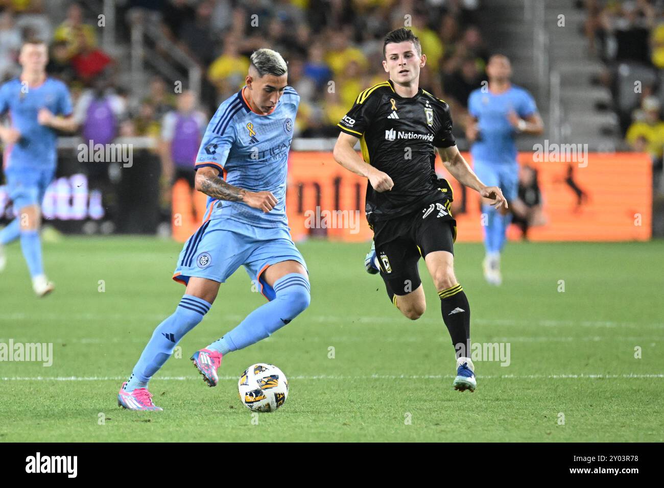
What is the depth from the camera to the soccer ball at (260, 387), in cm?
652.3
